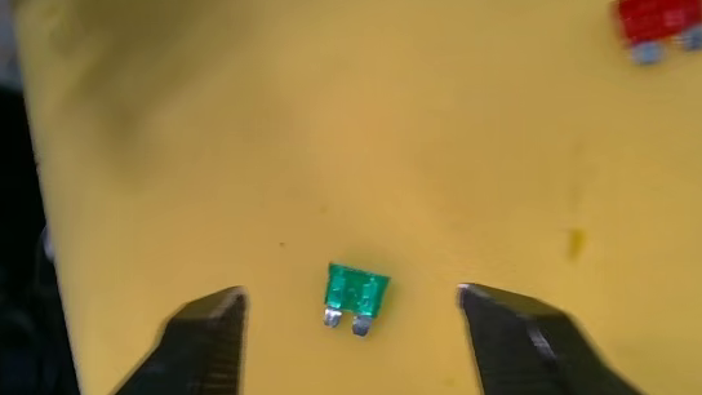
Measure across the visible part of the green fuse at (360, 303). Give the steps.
True size ≈ 1.7 cm
Endpoints: (326, 294), (380, 308)
Apparent size = √((380 - 326)² + (308 - 294)²) = 56 px
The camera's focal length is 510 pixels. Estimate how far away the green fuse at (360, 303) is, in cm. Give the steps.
Distance = focal length × true size / apparent size = 510 × 1.7 / 56 = 15.5 cm
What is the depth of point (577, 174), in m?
0.131
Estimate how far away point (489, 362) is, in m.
0.090
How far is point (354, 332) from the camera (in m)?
0.146
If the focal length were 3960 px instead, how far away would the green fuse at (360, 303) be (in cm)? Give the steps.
Distance = focal length × true size / apparent size = 3960 × 1.7 / 56 = 120.2 cm
